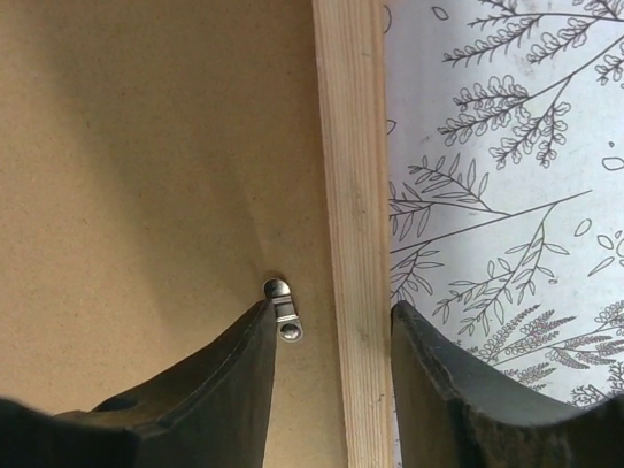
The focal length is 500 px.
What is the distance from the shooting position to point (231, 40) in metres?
0.12

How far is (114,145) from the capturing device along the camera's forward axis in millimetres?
134

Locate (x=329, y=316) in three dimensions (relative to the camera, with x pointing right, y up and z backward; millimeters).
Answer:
(6, -26, -154)

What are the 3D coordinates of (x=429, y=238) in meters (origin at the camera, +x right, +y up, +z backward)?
(0.036, -0.001, -0.150)

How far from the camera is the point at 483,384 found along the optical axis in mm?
81

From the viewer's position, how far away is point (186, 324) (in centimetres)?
15.7

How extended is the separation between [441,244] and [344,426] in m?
0.07

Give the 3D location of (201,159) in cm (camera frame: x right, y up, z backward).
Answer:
(-2.9, 2.0, -13.5)

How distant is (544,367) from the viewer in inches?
6.67

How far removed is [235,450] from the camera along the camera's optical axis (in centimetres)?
8.5

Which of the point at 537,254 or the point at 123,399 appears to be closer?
the point at 123,399

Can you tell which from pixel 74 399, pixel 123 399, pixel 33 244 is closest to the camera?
pixel 123 399

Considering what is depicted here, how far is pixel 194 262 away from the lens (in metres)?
0.15

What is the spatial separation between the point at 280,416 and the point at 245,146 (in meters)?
0.10

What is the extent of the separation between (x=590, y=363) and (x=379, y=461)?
0.268 ft

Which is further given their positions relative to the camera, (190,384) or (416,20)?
(416,20)

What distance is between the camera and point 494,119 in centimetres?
13.5

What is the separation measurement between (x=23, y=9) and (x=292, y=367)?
0.12 m

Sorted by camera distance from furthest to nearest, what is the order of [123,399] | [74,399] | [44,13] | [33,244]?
[74,399]
[33,244]
[44,13]
[123,399]

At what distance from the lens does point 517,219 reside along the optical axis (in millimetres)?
147

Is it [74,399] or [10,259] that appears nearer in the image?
[10,259]

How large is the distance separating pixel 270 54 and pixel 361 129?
0.094 ft
